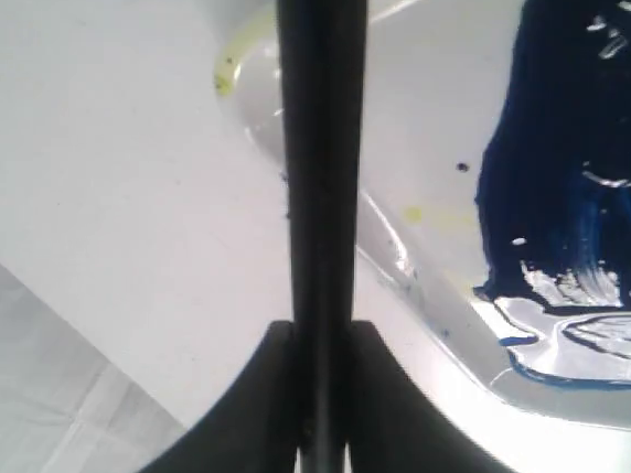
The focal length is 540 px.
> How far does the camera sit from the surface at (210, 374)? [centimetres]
About 45.2 cm.
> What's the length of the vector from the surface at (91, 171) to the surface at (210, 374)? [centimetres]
About 25.0 cm.
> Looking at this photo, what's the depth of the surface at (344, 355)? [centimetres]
About 10.3 cm.
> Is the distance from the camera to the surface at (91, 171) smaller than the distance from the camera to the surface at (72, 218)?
Yes.
